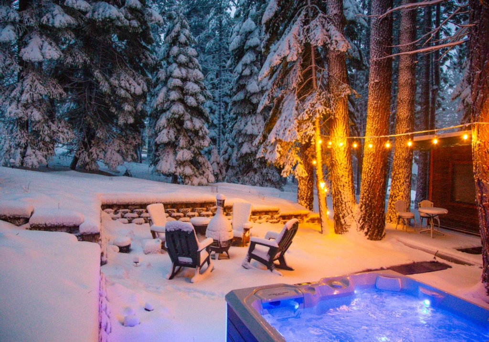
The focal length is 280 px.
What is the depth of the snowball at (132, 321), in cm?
299.4
